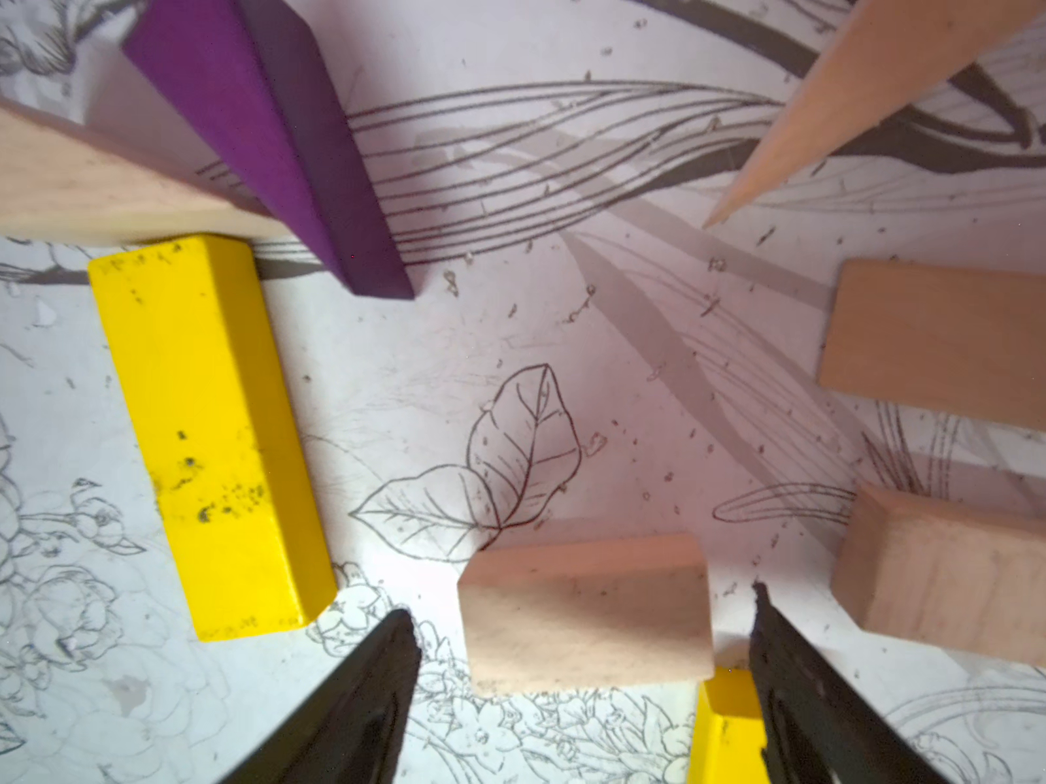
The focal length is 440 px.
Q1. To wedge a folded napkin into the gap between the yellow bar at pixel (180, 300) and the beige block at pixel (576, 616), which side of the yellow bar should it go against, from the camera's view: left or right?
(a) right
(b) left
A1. (a) right

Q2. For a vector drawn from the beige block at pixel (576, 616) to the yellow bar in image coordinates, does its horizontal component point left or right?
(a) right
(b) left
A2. (b) left

